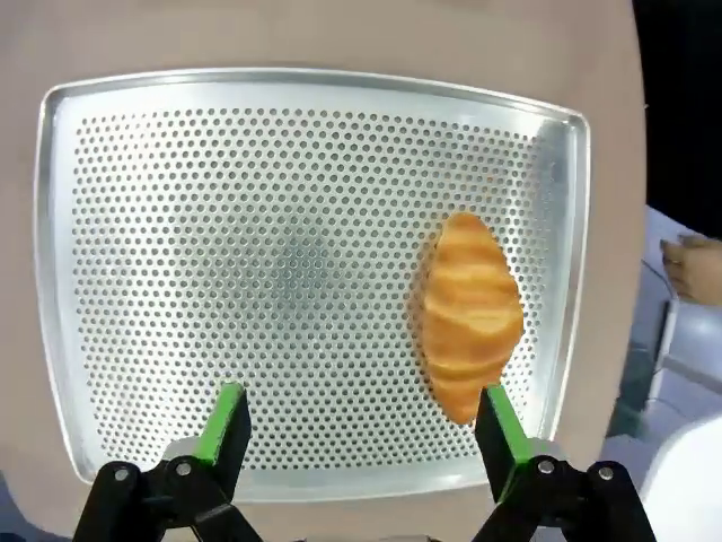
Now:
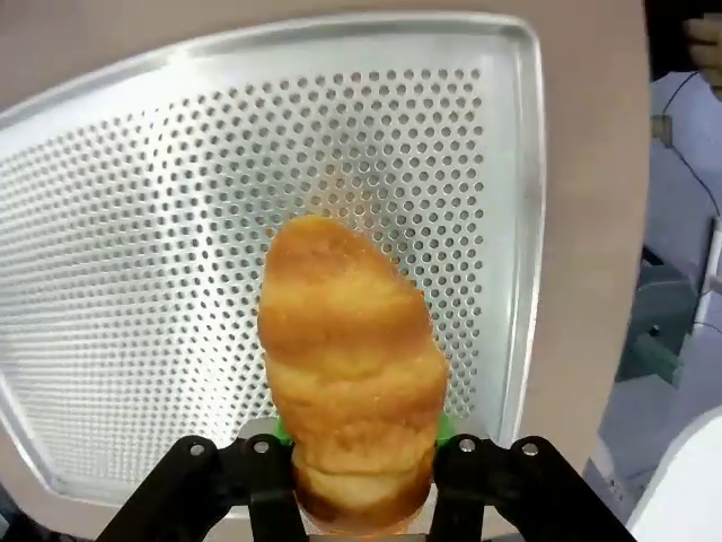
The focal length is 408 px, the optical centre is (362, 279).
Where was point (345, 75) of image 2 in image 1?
[480, 131]
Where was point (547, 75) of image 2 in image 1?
[590, 152]
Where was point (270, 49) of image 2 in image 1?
[437, 101]
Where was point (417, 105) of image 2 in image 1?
[519, 159]
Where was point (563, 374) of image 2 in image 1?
[587, 368]
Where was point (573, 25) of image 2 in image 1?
[605, 121]
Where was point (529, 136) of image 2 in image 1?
[579, 188]
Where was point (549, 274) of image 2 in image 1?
[583, 286]
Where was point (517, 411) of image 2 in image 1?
[559, 393]
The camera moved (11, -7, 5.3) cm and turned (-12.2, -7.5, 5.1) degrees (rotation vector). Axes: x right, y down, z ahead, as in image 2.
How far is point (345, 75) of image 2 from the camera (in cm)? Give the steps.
In image 1: (480, 131)
Lens distortion: too large to triangulate
Depth ≈ 17.0 cm
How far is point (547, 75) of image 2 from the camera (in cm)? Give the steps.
In image 1: (590, 152)
Lens distortion: too large to triangulate
Depth ≈ 17.3 cm
